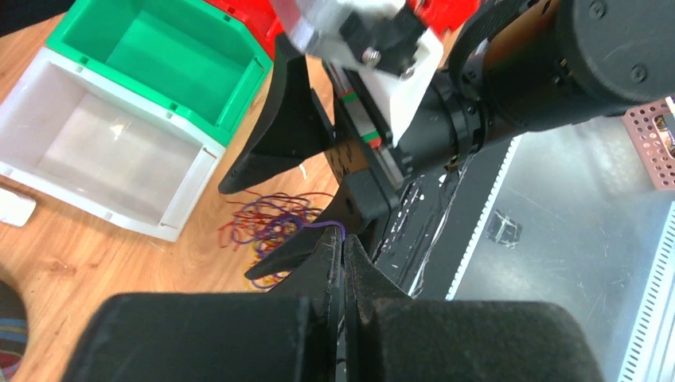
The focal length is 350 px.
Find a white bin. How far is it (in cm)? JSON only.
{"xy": [97, 146], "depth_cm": 38.9}
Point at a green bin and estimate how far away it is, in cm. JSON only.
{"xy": [167, 47], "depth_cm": 41.7}
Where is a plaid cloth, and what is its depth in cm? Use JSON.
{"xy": [17, 314], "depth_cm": 34.9}
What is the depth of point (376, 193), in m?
0.141
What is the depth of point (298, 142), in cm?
22.8
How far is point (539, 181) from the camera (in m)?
0.546
